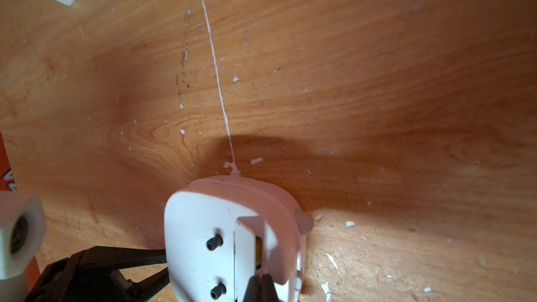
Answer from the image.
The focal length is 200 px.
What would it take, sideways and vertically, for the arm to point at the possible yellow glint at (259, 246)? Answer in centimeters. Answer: Left 0.1 cm and up 1.6 cm
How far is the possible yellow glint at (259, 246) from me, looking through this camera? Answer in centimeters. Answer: About 9.6 cm
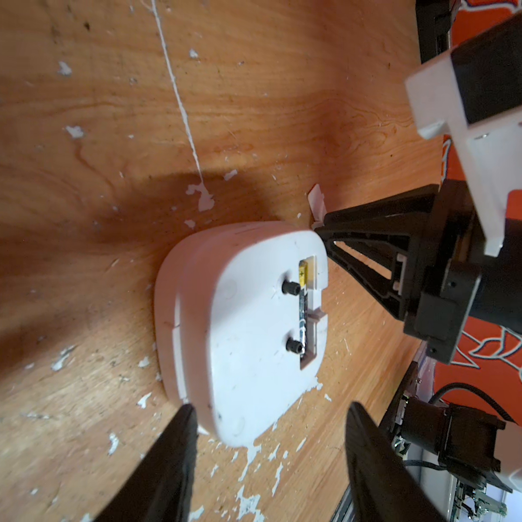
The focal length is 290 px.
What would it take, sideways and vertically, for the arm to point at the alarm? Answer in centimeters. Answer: Left 1.2 cm and up 1.0 cm
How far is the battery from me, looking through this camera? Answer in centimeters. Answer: About 15.5 cm
